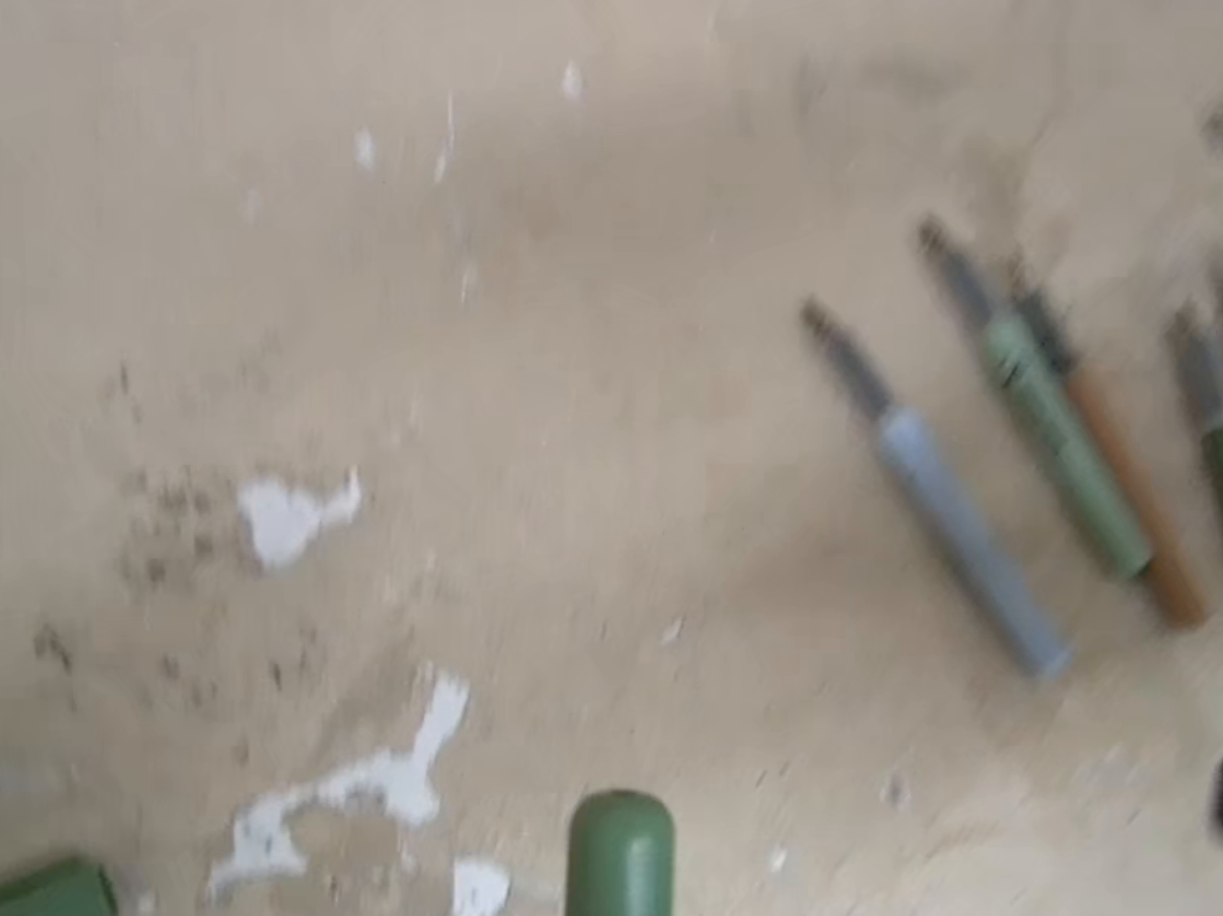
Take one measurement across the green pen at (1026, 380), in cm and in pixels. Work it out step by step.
Real size ≈ 12.4 cm
Endpoints: (935, 220), (1138, 577)
Size in the image = sqrt((1138 - 935)^2 + (577 - 220)^2) = 411 px
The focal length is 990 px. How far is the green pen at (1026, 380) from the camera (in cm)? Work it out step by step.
Distance = focal length * real size / size in the image = 990 * 12.4 / 411 = 29.9 cm
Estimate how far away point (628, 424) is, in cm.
27.6
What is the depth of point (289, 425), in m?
0.254
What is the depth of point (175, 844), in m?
0.216
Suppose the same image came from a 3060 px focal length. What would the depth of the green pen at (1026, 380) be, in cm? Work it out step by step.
Distance = focal length * real size / size in the image = 3060 * 12.4 / 411 = 92.3 cm
